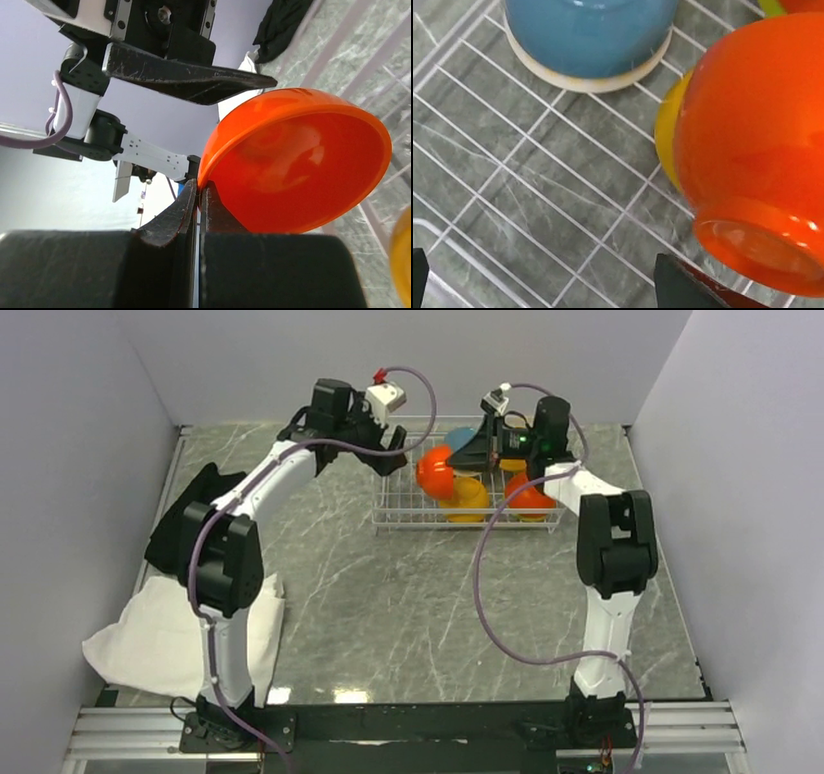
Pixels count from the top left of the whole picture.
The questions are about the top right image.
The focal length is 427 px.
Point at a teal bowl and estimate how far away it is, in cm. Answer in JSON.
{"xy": [590, 12], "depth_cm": 24.7}
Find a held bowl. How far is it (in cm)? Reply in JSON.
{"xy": [797, 154], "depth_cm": 12.0}
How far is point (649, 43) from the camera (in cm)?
27.0
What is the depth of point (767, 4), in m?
0.304
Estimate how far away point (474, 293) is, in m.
0.315
